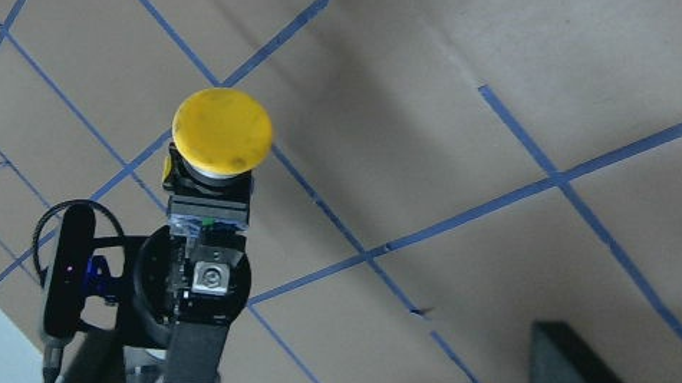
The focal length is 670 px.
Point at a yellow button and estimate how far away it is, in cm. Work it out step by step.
Pixel: (221, 128)
Edges: (173, 131), (272, 131)
Size in the image = 272 - 173 = 99 px
Actual size: about 7.1 cm
Depth = focal length * actual size / size in the image = 670 * 7.1 / 99 = 48.1 cm
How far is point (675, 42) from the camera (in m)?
0.45
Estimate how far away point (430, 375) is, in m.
0.76
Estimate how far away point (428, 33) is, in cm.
54.4
